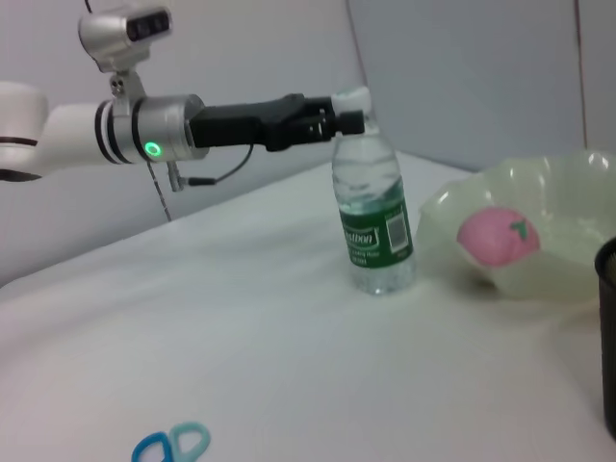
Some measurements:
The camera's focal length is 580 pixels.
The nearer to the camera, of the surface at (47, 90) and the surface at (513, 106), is the surface at (513, 106).
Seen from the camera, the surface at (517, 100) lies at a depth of 64.1 centimeters.
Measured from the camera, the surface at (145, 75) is 82.5 centimeters away.
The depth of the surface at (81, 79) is 79.9 centimeters.
